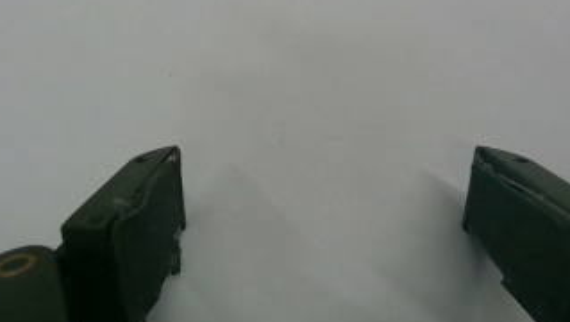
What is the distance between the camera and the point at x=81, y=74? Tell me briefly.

137 mm or so.

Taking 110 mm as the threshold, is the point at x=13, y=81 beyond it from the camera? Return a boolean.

True

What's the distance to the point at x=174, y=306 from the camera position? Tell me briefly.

104 mm from the camera.

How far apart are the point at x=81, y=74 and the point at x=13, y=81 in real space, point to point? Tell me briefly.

~23 mm

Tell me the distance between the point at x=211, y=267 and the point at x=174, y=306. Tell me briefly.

Estimated: 14 mm.

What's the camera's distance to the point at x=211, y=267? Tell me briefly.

Roughly 109 mm from the viewpoint.

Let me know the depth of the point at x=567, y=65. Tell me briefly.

It's roughly 141 mm from the lens.

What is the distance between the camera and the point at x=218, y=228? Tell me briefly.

Approximately 113 mm.

